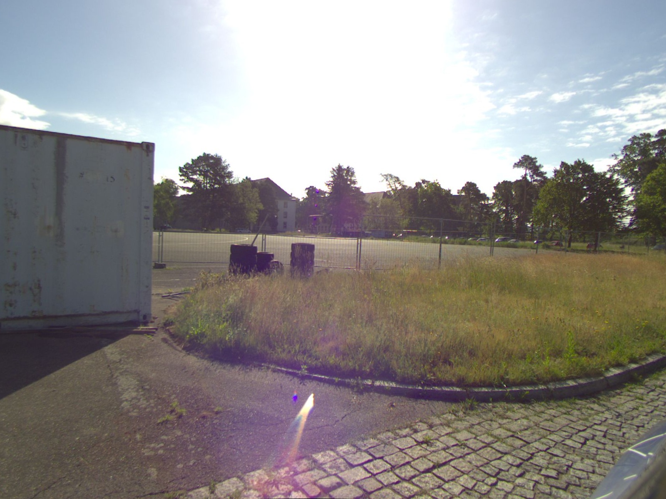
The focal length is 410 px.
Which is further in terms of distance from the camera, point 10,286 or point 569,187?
point 569,187

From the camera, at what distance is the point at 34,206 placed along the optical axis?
5.19 meters

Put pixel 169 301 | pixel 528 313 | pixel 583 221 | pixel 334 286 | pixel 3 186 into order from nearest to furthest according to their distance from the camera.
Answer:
pixel 3 186 → pixel 528 313 → pixel 169 301 → pixel 334 286 → pixel 583 221

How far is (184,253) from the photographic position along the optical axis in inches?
755

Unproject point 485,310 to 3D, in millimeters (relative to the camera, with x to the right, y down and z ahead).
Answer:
(2479, 966, 6927)

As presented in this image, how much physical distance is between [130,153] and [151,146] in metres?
0.31

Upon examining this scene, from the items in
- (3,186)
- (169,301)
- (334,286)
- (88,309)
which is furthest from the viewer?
(334,286)

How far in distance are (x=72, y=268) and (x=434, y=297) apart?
606cm

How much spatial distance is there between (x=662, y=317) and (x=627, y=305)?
0.49m

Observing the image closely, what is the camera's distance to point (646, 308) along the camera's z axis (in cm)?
765

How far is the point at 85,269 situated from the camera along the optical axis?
220 inches

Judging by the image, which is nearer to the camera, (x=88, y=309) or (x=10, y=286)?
(x=10, y=286)

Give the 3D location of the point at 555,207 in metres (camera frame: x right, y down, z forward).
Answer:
(29.40, -5.41, 56.60)

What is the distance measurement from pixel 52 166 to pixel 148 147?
1.27 meters

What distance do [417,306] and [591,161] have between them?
5888 centimetres

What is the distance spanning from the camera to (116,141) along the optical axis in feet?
18.7

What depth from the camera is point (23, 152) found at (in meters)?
5.11

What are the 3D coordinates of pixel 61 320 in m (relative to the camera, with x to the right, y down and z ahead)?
(-3.70, 0.94, 5.44)

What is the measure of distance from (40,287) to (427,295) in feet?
20.2

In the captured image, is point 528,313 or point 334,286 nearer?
point 528,313

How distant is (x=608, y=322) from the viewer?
6588 millimetres

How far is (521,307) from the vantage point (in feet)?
24.2

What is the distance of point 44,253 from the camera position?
209 inches
